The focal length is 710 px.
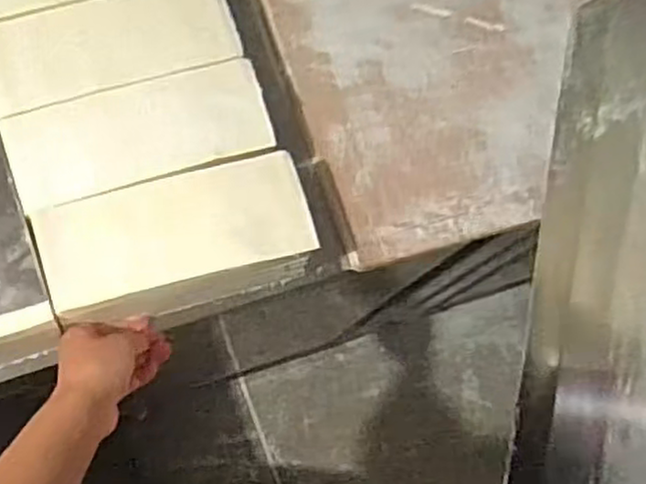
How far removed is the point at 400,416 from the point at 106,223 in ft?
3.420

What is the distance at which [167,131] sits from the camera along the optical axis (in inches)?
22.65

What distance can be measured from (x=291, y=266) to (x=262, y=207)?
0.063 m

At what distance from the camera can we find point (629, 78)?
43.9cm

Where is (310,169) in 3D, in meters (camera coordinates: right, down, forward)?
(-0.017, -0.061, 0.671)

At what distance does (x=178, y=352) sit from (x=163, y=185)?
32.43 inches

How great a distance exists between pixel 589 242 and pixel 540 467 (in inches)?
4.98

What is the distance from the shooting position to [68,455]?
16.67 inches

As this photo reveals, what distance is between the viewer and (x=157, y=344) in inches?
21.96

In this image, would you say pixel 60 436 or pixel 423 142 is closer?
pixel 60 436

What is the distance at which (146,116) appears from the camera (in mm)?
576

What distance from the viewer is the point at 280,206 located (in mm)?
566

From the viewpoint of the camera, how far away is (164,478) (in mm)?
1276

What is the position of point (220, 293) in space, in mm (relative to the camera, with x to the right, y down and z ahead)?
(-87, 44, 598)

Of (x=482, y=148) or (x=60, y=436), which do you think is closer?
(x=60, y=436)

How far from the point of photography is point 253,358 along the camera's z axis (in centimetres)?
136.2

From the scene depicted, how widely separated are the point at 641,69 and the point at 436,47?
31.9 centimetres

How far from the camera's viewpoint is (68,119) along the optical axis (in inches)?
21.69

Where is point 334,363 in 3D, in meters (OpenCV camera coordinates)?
(0.018, 0.244, 1.432)

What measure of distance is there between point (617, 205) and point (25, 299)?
37.2cm
